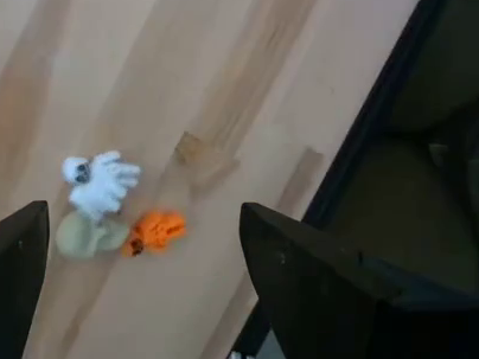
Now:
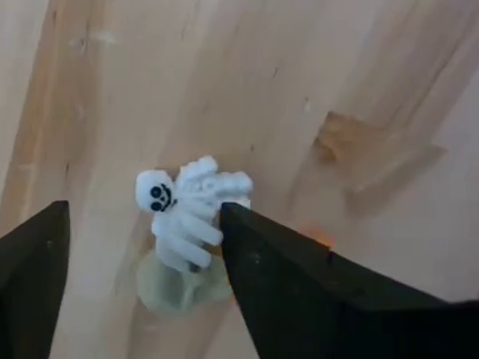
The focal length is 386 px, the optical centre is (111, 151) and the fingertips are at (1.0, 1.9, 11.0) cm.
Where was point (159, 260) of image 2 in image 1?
[76, 218]
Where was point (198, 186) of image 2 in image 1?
[106, 169]
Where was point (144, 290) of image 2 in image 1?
[62, 241]
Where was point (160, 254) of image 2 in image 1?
[78, 213]
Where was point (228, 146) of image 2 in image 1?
[124, 145]
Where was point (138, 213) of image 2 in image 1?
[60, 187]
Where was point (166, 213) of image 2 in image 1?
[85, 185]
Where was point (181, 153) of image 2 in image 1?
[95, 147]
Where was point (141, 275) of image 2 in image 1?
[61, 231]
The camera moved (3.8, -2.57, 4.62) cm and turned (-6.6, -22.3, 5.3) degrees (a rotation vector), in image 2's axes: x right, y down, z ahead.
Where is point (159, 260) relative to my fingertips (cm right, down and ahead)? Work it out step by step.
Same point in image 1: (76, 218)
Lens distortion: small
With the camera's turn undone = (76, 218) rotated by (6.6, 22.3, -5.3) degrees = (234, 170)
Parallax in y = 170 − 260 = -90 px
Pixels from centre = 170 − 151 = 19 px
Depth = (focal length × move down − pixels from centre × move ahead) / parallax = (386 × (-2.57) − 19 × 4.62) / (-90) = (-992.02 − 87.78) / (-90) = -1079.8 / (-90) = 12.0 cm
Right of the camera = (x − centre x) × depth / focal length = (159 − 111) × 12.0 / 386 = 1.5 cm
Down from the camera = (y − centre y) × depth / focal length = (260 − 151) × 12.0 / 386 = 3.4 cm
Offset = (right, down, depth) − fingertips = (1.5, 3.4, 12.0) − (1.0, 1.9, 11.0) = (0.5, 1.5, 1.0) cm
Between the fingers? maybe
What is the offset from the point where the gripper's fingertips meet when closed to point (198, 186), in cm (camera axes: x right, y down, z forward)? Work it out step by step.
Same point in image 1: (106, 169)
Lens distortion: small
With the camera's turn undone = (106, 169) rotated by (6.6, 22.3, -5.3) degrees = (263, 117)
Parallax in y = 117 − 186 = -69 px
Pixels from centre = 117 − 151 = -34 px
Depth = (focal length × move down − pixels from centre × move ahead) / parallax = (386 × (-2.57) − (-34) × 4.62) / (-69) = (-992.02 − (-157.08)) / (-69) = -834.94 / (-69) = 12.1 cm
Right of the camera = (x − centre x) × depth / focal length = (198 − 111) × 12.1 / 386 = 2.7 cm
Down from the camera = (y − centre y) × depth / focal length = (186 − 151) × 12.1 / 386 = 1.1 cm
Offset = (right, down, depth) − fingertips = (2.7, 1.1, 12.1) − (1.0, 1.9, 11.0) = (1.7, -0.8, 1.1) cm
Between the fingers? maybe
